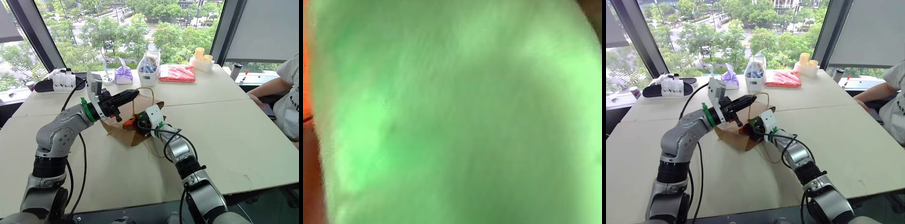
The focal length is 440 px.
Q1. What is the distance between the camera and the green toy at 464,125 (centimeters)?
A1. 7.5 centimeters.

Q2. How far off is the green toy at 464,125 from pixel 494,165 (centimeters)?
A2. 0.8 centimeters.

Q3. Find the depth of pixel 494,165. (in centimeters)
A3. 7.4 centimeters.

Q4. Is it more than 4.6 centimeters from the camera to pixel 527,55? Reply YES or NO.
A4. YES.

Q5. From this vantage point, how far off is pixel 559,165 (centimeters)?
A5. 7.7 centimeters.

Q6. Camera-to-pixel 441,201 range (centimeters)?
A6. 7.2 centimeters.

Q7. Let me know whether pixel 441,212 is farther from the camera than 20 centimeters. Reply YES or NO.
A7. NO.

